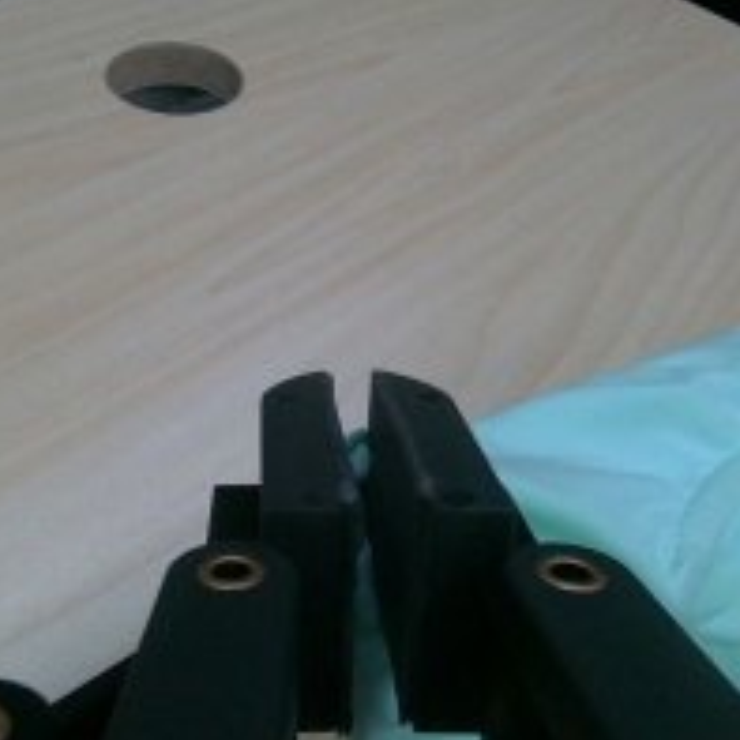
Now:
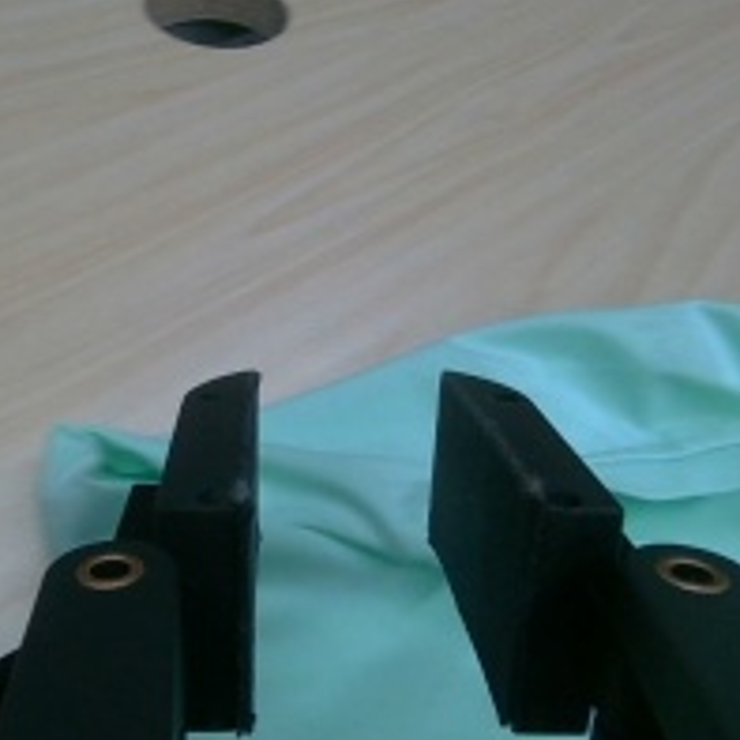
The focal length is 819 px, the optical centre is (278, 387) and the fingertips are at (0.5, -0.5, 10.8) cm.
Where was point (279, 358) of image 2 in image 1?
[242, 410]
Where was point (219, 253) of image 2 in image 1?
[183, 312]
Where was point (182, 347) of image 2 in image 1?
[150, 403]
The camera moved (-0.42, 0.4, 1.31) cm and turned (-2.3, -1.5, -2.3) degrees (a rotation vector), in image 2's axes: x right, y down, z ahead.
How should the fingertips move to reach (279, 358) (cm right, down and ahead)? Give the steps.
Match in image 1: (242, 410)
Lens distortion: small
Corrected for the turn = (242, 410) rotated by (2.3, 1.5, 2.3) degrees = (263, 376)
Parallax in y = 376 - 358 = 18 px
Pixels from centre = 376 - 387 = -11 px
Depth = (focal length × move down - pixels from centre × move ahead) / parallax = (819 × 0.4 - (-11) × 1.31) / 18 = (327.6 - (-14.41)) / 18 = 342.01 / 18 = 19.0 cm
Right of the camera = (x - centre x) × depth / focal length = (279 - 278) × 19.0 / 819 = 0.0 cm
Down from the camera = (y - centre y) × depth / focal length = (358 - 387) × 19.0 / 819 = -0.7 cm
From the fingertips = (right, down, depth) - fingertips = (0.0, -0.7, 19.0) - (0.5, -0.5, 10.8) = (-0.5, -0.2, 8.2) cm
Would closing now pinch that exact spot? no
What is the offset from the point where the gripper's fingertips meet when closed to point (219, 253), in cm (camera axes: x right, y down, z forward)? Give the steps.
Match in image 1: (183, 312)
Lens distortion: small
Corrected for the turn = (183, 312) rotated by (2.3, 1.5, 2.3) degrees = (208, 276)
Parallax in y = 276 - 253 = 23 px
Pixels from centre = 276 - 387 = -111 px
Depth = (focal length × move down - pixels from centre × move ahead) / parallax = (819 × 0.4 - (-111) × 1.31) / 23 = (327.6 - (-145.41)) / 23 = 473.01 / 23 = 20.6 cm
Right of the camera = (x - centre x) × depth / focal length = (219 - 278) × 20.6 / 819 = -1.5 cm
Down from the camera = (y - centre y) × depth / focal length = (253 - 387) × 20.6 / 819 = -3.4 cm
From the fingertips = (right, down, depth) - fingertips = (-1.5, -3.4, 20.6) - (0.5, -0.5, 10.8) = (-2.0, -2.9, 9.8) cm
Would closing now pinch that exact spot? no
